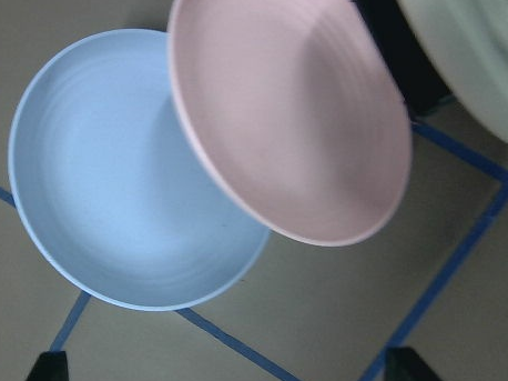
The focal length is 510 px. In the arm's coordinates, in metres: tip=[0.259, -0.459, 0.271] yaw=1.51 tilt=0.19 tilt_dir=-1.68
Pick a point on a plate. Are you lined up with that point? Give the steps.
Plate: at (288, 101)
Spot straight below the gripper: (261, 208)
Offset right in the image ≈ 0.022 m
Offset up in the image ≈ 0.086 m
Image right, in the arm's axes = (cos(yaw), sin(yaw)) = (cos(1.51), sin(1.51)) = (0.061, 0.998)
Image up, in the arm's axes = (-sin(yaw), cos(yaw)) = (-0.998, 0.061)
Move = offset right × image right + offset up × image up = 0.022 × (0.061, 0.998) + 0.086 × (-0.998, 0.061) = (-0.084, 0.027) m
Goal = tip + move = (0.259, -0.459) + (-0.084, 0.027) = (0.175, -0.432) m
Distance to move = √((-0.084)² + 0.027²) = 0.088 m
Lined up (within 0.02 m)? 0.088 ≥ 0.02, so no
